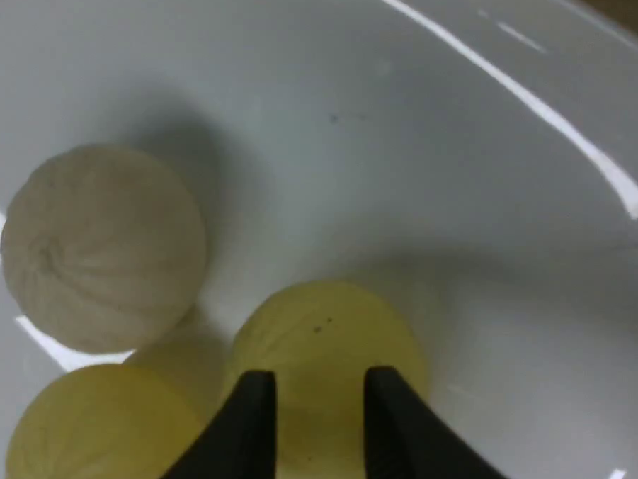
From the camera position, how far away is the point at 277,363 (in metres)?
0.131

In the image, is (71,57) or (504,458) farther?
(71,57)

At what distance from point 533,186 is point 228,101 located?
8.4 centimetres

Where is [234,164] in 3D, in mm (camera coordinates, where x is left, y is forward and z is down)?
(24, 180, -21)

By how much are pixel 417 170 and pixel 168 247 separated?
0.216 feet

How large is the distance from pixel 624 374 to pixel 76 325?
0.131m

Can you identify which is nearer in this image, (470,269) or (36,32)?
(470,269)

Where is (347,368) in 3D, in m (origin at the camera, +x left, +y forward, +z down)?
(-0.006, 0.129, 0.026)

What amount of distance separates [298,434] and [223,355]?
62 mm

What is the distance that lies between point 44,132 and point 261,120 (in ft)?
0.242

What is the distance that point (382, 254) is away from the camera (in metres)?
0.168

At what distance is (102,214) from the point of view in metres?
0.155

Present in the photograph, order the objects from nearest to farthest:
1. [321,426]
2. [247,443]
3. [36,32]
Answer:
[247,443] < [321,426] < [36,32]

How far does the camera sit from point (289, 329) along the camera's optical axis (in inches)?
5.30

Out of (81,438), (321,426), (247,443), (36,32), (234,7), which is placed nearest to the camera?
(247,443)

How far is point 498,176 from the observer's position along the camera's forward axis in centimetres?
15.7

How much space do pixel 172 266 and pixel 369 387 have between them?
7.4 cm

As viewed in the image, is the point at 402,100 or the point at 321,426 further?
the point at 402,100

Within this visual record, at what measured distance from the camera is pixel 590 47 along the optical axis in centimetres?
14.4

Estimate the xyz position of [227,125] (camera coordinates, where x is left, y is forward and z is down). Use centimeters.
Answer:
(2.6, 18.0, -3.2)

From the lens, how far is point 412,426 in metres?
0.092

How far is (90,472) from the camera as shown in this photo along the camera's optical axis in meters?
0.151

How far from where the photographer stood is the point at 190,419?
17.0 centimetres
